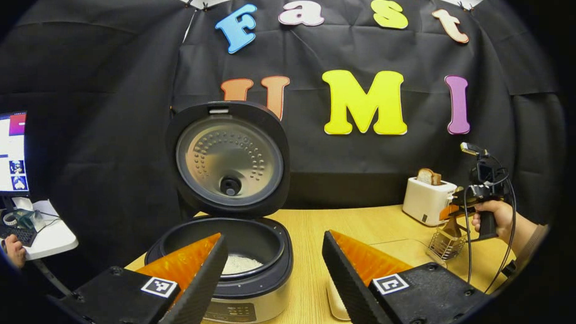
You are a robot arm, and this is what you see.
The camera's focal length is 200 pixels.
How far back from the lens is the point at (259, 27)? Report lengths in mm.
766 mm
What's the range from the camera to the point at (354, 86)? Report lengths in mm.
695 mm
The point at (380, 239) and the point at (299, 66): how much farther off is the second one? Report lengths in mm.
258 mm
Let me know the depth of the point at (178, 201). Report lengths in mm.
882 mm
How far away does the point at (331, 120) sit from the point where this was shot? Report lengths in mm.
740 mm
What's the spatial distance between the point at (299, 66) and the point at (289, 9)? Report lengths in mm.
409 mm
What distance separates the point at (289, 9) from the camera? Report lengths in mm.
712 mm
